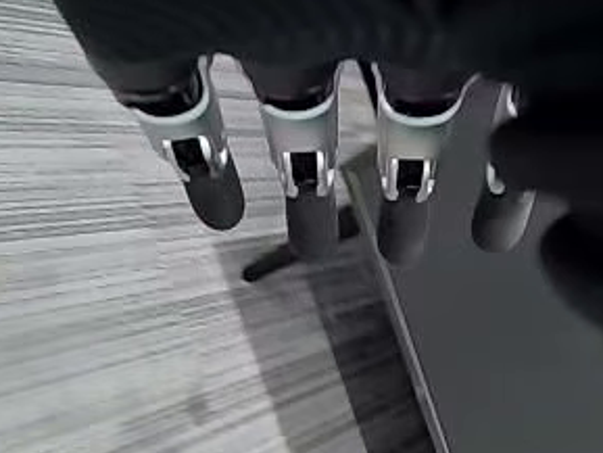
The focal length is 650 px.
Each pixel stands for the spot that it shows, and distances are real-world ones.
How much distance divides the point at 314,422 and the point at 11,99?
517 mm

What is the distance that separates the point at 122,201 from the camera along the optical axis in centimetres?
77.3

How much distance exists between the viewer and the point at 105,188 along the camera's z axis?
2.506 ft

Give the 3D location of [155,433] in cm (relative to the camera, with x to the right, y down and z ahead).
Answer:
(-16.0, 22.6, 70.3)

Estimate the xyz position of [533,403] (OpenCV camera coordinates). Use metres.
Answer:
(0.227, 0.172, 0.600)

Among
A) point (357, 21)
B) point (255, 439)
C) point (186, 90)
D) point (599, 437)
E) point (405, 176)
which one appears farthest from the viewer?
point (255, 439)

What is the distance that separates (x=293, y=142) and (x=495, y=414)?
0.55 m

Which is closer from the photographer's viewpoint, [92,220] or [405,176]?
[405,176]

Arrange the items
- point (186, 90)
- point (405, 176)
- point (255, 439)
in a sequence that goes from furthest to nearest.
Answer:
point (255, 439)
point (405, 176)
point (186, 90)

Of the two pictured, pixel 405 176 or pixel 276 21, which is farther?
pixel 405 176

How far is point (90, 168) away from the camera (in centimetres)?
76.0

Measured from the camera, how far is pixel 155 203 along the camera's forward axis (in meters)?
0.80

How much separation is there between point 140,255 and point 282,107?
642 millimetres

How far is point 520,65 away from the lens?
0.212ft

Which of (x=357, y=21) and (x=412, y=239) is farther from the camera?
(x=412, y=239)

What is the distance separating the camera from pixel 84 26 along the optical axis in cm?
9.3

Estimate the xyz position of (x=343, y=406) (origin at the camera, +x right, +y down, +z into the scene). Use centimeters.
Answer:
(5.9, 26.2, 92.1)

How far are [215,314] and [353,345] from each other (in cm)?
25.5

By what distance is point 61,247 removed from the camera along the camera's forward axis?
0.71 metres

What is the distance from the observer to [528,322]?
59.6cm

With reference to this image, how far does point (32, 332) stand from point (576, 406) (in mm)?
527

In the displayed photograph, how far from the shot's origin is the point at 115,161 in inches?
30.87

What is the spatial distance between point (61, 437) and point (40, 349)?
0.288 feet
